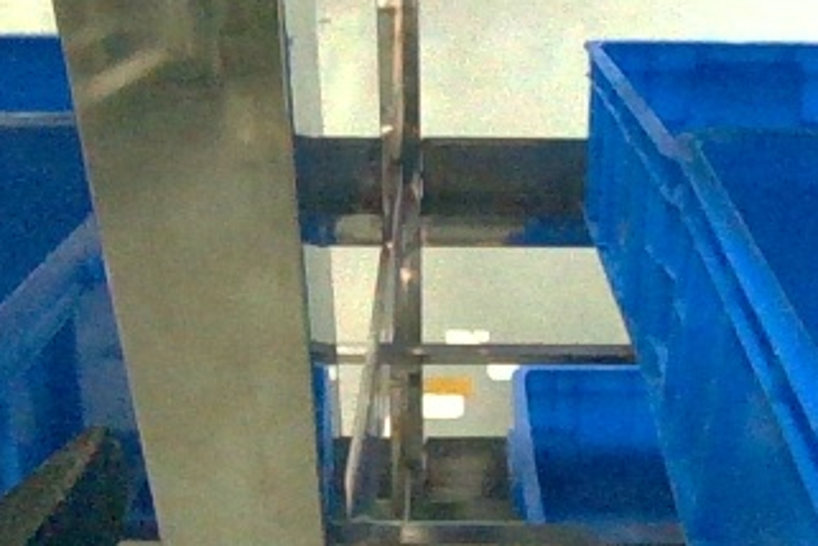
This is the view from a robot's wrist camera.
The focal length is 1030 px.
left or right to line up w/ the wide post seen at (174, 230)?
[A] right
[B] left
[B] left
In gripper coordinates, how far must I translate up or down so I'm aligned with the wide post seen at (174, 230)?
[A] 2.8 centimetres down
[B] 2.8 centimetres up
[A] 2.8 centimetres down
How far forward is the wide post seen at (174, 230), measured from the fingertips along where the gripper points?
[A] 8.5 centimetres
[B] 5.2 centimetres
[A] 8.5 centimetres
